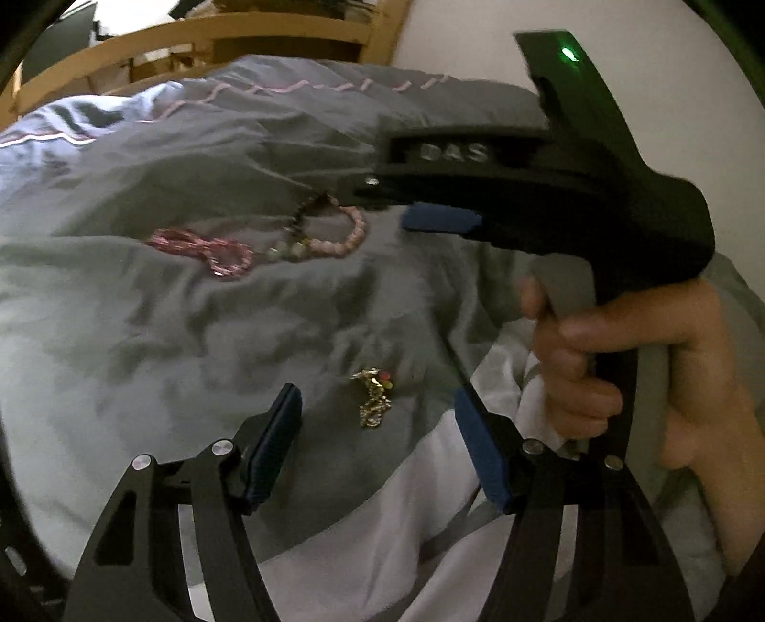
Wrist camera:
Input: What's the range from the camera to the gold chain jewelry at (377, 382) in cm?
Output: 14.6 cm
